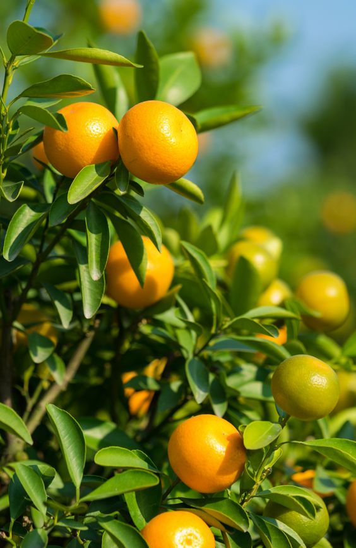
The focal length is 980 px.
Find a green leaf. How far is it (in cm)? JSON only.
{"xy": [91, 56], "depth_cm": 51.9}
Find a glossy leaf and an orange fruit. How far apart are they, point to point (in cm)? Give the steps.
Glossy leaf: pixel (69, 441), depth ≈ 52.7 cm
Orange fruit: pixel (157, 142), depth ≈ 52.7 cm
Difference in the image plane ≈ 16.8 cm
Depth difference = 52.7 - 52.7 = 0.0 cm
Distance = sqrt(difference in the image plane^2 + depth difference^2) = sqrt(16.8^2 + 0.0^2) = 16.8 cm
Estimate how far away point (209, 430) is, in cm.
53.3
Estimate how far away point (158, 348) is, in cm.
69.5
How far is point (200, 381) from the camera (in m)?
0.61
